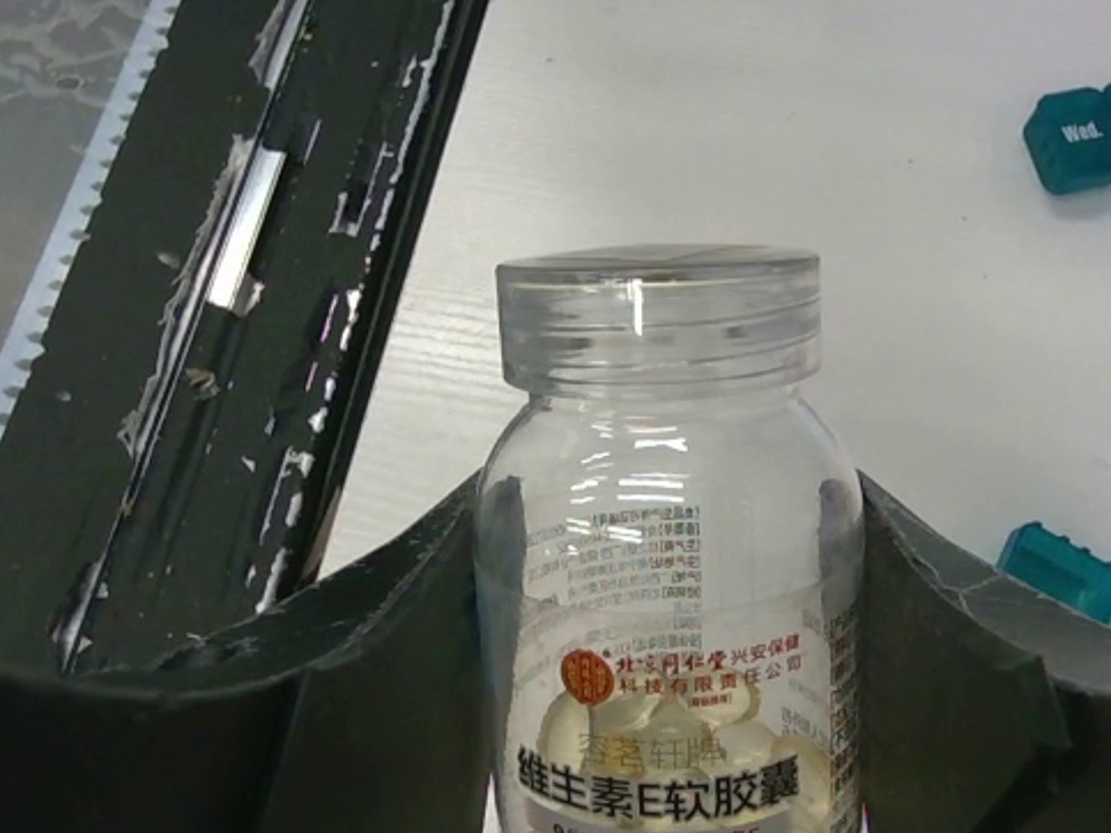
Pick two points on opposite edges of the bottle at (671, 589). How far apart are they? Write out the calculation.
True size ~ 4.7 cm
Edges: (479, 589), (859, 589)
Size in the image = 859 - 479 = 380 px
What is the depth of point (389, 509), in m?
0.326
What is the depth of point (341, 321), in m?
0.345
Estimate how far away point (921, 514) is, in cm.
33.0
